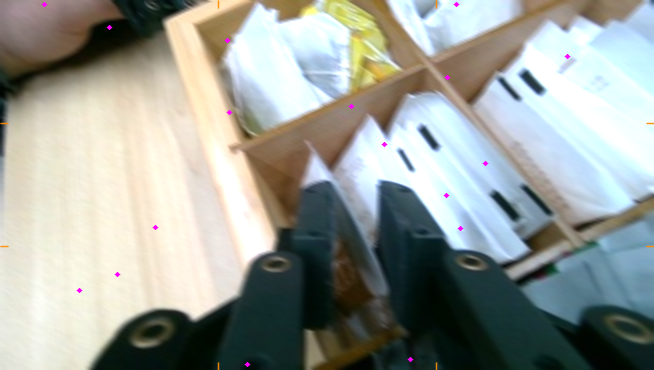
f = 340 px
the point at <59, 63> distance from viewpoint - 0.260 m
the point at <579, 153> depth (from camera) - 0.090 m
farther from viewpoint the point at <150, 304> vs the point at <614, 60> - the point at <150, 304>
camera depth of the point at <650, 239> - 0.066 m
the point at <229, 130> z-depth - 0.114 m
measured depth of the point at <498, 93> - 0.104 m
